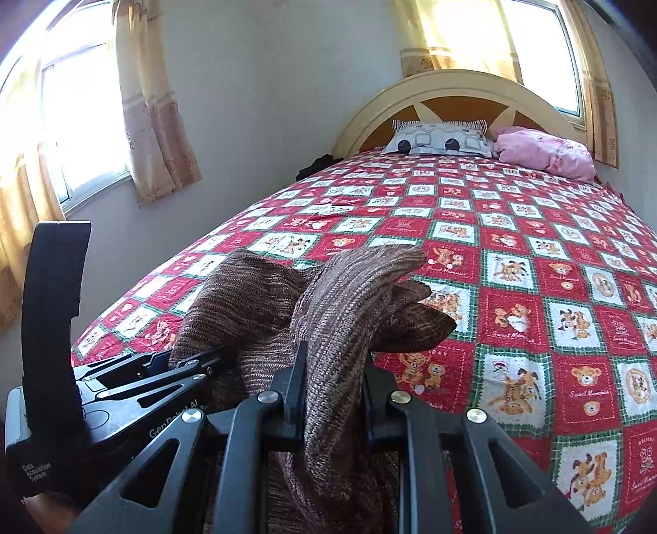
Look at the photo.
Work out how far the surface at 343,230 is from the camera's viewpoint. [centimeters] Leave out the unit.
47.5

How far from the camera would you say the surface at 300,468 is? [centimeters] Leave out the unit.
6.7

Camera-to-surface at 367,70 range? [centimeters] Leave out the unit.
125.7

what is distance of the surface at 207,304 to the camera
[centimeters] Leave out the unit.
16.5

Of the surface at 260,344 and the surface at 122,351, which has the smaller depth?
surface at 260,344

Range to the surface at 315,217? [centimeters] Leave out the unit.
56.7

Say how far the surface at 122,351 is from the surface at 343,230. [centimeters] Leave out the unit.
45.5

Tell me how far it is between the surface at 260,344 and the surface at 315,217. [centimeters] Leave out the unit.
44.3

